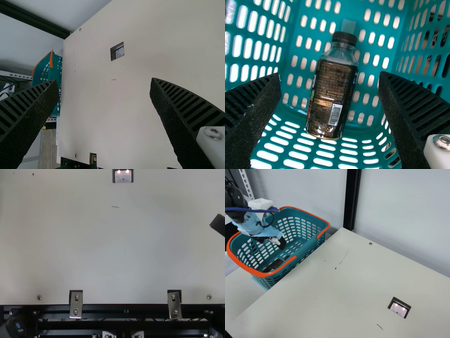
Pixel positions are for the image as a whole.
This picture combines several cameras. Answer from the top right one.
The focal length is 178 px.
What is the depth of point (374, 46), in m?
0.306
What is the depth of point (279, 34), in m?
0.272
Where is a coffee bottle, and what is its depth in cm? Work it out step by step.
Position in the image: (332, 94)
Edges: (320, 138), (346, 32)
Apparent size = sqrt((346 - 320)**2 + (138 - 32)**2) = 109 px
True size ~ 15.9 cm
Depth = focal length * true size / apparent size = 178 * 15.9 / 109 = 26.0 cm
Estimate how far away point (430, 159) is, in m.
0.066
